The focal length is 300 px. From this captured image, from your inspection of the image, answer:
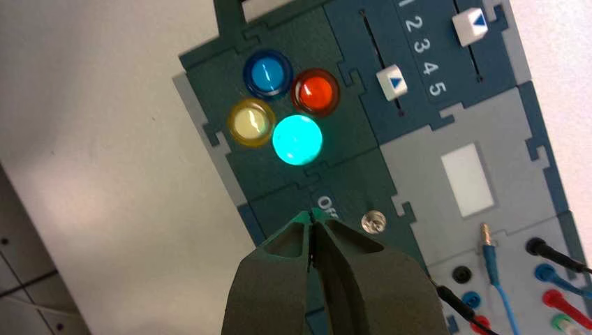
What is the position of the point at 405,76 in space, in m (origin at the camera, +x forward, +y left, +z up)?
(0.196, -0.075, 0.061)

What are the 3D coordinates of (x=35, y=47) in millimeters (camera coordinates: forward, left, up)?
(281, 244, 116)

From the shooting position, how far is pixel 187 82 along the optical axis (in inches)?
7.83

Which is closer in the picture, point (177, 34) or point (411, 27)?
point (411, 27)

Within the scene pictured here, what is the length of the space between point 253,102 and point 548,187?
21.6cm

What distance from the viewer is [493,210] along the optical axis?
21.2cm

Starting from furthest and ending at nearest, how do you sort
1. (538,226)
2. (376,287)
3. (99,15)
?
(99,15) → (538,226) → (376,287)

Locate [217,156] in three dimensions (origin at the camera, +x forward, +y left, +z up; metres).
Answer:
(0.208, 0.052, 0.009)

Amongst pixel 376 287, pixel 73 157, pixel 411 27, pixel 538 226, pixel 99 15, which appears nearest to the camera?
pixel 376 287

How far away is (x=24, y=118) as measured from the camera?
0.962 feet

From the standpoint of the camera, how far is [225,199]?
0.301 metres

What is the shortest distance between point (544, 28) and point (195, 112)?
0.269 meters

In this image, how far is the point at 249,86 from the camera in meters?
0.194

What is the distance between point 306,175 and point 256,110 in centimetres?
5.6

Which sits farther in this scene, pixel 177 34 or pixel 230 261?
pixel 230 261

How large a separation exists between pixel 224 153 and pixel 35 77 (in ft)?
0.757

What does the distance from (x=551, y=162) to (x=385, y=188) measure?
11.7 cm

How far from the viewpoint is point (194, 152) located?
293 mm

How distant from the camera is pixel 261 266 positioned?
0.080 m

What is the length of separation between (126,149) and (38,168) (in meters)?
0.097

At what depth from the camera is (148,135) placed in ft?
0.957

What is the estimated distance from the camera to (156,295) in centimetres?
32.6
